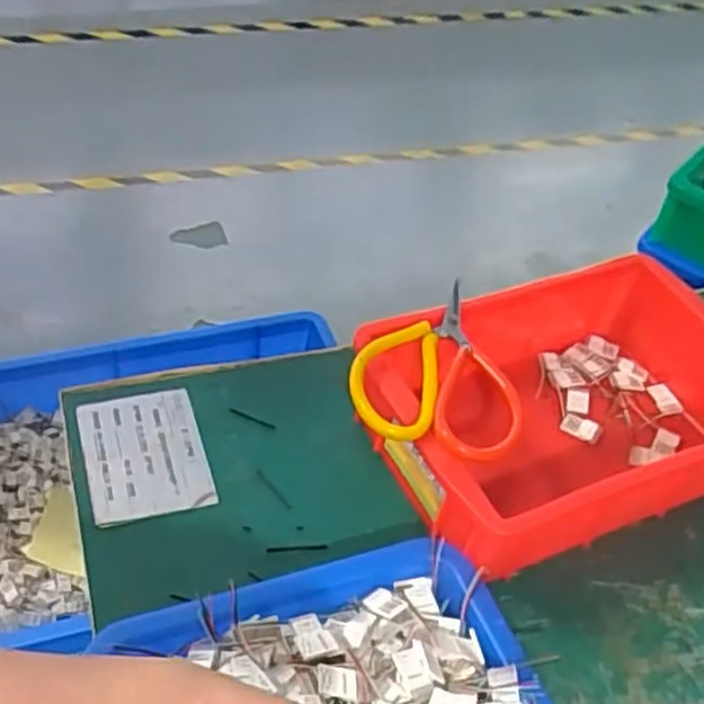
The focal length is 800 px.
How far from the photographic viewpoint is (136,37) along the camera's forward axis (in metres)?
1.733

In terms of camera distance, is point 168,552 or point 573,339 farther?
point 573,339

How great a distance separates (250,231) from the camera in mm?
1587

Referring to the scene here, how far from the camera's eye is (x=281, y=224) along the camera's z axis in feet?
5.317

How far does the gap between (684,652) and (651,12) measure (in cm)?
208.2

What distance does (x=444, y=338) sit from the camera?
0.395 meters

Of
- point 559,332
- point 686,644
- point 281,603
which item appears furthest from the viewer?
point 559,332

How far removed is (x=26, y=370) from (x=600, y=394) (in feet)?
1.611

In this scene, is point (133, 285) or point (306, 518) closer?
point (306, 518)

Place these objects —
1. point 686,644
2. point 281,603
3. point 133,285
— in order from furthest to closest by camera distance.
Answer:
point 133,285, point 686,644, point 281,603

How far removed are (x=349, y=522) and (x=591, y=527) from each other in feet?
0.369

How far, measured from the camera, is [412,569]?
1.167 ft

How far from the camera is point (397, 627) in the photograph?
1.079 feet

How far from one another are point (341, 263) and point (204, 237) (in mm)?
291

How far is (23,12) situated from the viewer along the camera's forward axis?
164.0 centimetres

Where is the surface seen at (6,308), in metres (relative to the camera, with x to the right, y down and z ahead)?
(-0.658, -0.082, 1.485)

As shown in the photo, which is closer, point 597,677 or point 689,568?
point 597,677

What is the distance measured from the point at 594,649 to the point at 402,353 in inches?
6.27

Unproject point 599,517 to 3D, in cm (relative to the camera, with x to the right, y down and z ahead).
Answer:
(11.2, 7.7, 37.3)

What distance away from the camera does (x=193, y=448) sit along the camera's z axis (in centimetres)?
40.7

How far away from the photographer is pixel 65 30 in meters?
1.664

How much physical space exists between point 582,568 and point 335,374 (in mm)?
163

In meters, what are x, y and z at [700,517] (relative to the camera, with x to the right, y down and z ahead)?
(0.176, 0.086, 0.421)
